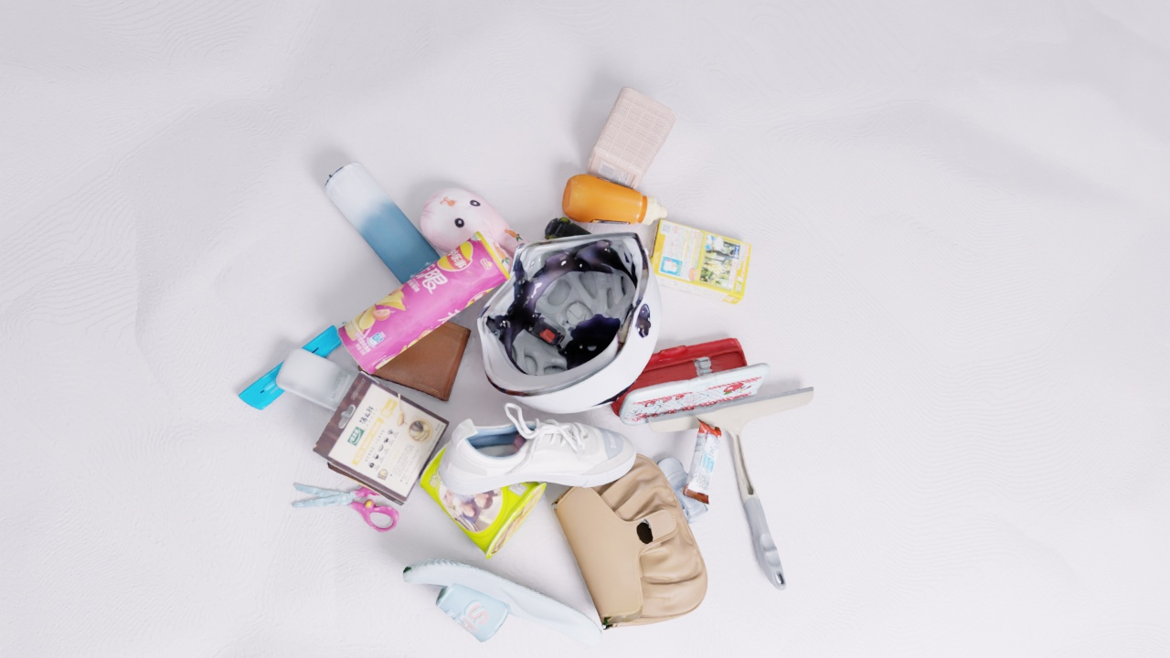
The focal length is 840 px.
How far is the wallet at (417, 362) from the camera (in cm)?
108.2
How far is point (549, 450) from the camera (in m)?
0.926
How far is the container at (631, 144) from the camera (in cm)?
119.7
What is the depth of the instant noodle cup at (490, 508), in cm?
100.9
